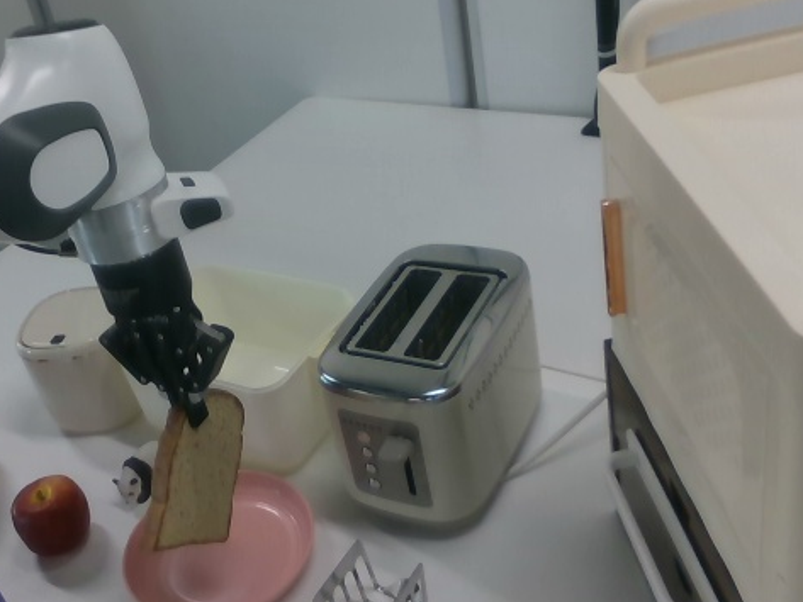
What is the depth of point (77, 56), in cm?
72.3
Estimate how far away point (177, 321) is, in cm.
84.0
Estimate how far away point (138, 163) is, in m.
0.78
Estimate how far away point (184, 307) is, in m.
0.84
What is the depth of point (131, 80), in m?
0.77
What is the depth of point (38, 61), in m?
0.71
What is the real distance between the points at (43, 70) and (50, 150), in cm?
6.6
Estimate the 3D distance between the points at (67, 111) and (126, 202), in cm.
9.2
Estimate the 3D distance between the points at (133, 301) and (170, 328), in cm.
4.7
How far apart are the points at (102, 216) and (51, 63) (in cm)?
12.0
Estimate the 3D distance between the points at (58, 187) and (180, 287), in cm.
16.6
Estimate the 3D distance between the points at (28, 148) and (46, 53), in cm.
8.1
